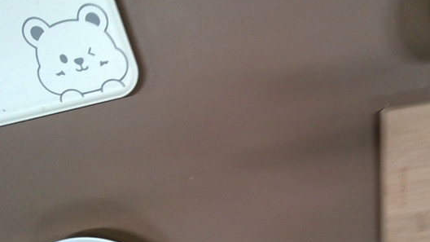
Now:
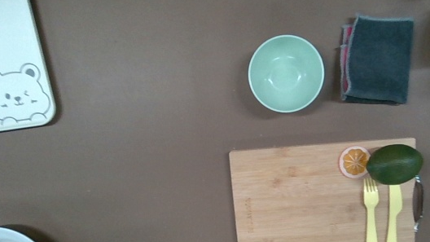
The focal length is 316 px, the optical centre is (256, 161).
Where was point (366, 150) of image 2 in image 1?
out of view
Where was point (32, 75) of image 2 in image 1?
[97, 22]
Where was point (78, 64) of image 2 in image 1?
[164, 0]
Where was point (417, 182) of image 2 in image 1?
out of view
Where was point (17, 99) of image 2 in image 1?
[78, 61]
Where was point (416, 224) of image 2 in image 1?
out of view
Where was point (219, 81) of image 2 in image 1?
[372, 13]
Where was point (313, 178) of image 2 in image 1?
out of view
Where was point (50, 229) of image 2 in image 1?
[144, 229]
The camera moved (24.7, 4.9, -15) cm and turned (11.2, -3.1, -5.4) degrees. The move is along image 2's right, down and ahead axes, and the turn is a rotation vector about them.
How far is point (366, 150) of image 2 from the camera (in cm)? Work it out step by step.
In image 1: out of view, so can't triangulate
Depth ≈ 55.2 cm
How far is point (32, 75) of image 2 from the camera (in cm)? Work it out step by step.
In image 1: (97, 22)
Lens distortion: small
With the camera's turn undone = (97, 22) rotated by (-11.2, 3.1, 5.4) degrees = (137, 81)
Parallax in x = 137 - 32 = 105 px
Pixels from centre = 137 - 256 = -119 px
Depth = (focal length * move right - pixels from centre * move ahead) / parallax = (316 * 24.7 - (-119) * (-15)) / 105 = (7805.2 - 1785) / 105 = 6020.2 / 105 = 57.3 cm
